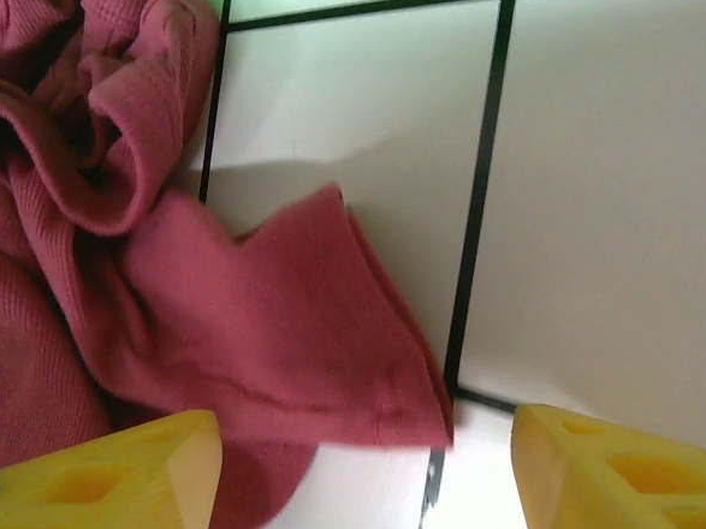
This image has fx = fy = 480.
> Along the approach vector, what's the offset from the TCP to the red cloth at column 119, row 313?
about 7 centimeters
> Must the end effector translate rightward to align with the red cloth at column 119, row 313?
no
